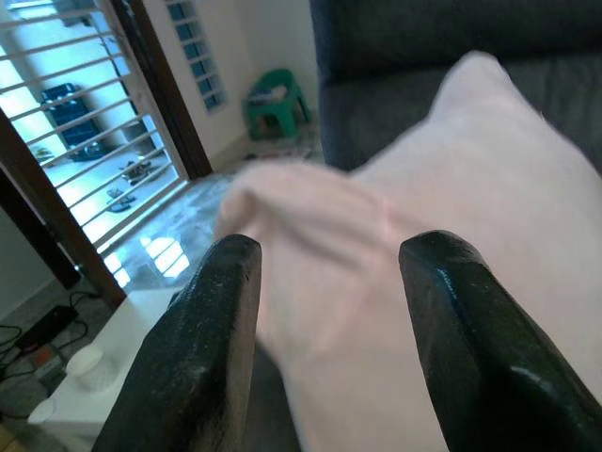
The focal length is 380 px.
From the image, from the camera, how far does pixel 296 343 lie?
20.8 cm

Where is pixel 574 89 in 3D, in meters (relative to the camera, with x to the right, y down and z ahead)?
(0.321, -0.161, 0.443)

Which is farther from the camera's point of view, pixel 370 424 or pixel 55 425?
pixel 55 425

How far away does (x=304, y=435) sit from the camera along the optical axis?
0.208 meters

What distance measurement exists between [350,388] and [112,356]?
73.8cm

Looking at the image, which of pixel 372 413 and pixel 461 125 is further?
pixel 461 125

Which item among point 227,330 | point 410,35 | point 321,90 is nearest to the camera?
point 227,330

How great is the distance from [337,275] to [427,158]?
150mm

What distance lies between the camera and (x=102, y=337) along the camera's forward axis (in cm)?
83.3

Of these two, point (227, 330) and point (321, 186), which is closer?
point (227, 330)

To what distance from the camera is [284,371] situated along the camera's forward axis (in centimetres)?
21.5

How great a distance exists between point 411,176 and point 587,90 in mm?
319

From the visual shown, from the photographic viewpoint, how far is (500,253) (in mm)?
228

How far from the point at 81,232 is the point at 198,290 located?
36.85 inches

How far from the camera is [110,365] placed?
72.9 centimetres

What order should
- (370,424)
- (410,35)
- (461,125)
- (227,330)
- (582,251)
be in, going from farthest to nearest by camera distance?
1. (410,35)
2. (461,125)
3. (582,251)
4. (370,424)
5. (227,330)

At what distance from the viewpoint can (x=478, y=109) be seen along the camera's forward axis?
0.360 metres

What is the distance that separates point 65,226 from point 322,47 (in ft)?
2.259

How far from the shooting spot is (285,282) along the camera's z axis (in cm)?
21.5

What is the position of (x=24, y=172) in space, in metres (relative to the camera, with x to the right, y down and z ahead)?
(-0.600, -0.115, 0.813)

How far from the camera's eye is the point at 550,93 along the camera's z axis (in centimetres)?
45.2

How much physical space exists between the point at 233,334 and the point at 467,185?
249 millimetres

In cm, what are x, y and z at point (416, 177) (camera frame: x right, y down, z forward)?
(8.5, -3.6, 28.3)
